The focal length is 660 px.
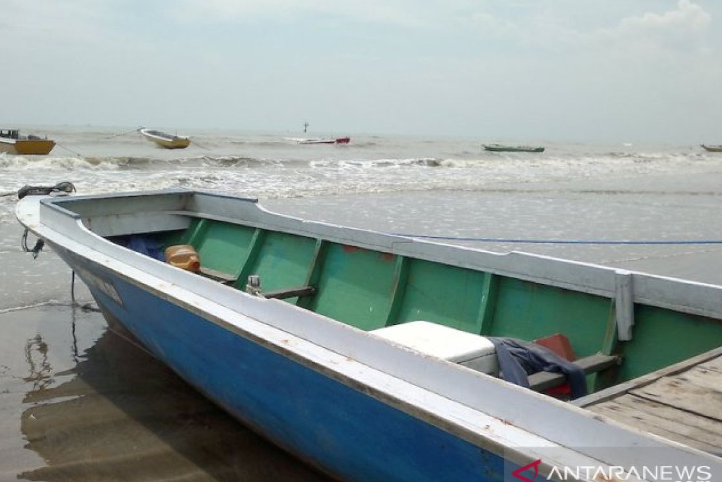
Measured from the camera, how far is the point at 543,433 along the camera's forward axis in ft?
6.53

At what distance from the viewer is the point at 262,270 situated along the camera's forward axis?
244 inches

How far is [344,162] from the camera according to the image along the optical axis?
34.8 meters

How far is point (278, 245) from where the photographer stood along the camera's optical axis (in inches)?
244

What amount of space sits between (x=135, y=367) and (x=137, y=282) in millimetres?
1552

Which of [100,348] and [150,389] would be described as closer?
[150,389]

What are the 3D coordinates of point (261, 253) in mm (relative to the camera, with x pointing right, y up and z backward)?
(-954, -120, -6307)

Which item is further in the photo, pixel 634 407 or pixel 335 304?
pixel 335 304

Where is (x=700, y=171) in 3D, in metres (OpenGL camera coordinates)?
(19.79, 4.02, -38.17)

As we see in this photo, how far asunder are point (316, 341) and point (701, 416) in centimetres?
152

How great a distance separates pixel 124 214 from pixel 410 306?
3587 millimetres

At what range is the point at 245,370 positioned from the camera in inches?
135

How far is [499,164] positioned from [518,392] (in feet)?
128

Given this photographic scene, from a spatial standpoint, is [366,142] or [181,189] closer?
[181,189]

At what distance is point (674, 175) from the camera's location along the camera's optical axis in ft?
111

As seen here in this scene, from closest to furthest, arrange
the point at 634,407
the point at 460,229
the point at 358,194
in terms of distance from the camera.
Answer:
the point at 634,407 → the point at 460,229 → the point at 358,194

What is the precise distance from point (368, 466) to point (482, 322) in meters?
1.70

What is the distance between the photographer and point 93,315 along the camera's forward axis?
22.1 feet

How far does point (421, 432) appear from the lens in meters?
2.31

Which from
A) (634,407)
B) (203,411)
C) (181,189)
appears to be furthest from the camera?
(181,189)

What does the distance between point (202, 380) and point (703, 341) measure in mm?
2888

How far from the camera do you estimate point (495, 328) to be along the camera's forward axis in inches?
168

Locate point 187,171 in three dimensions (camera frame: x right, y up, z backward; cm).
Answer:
(-674, 268, -2564)
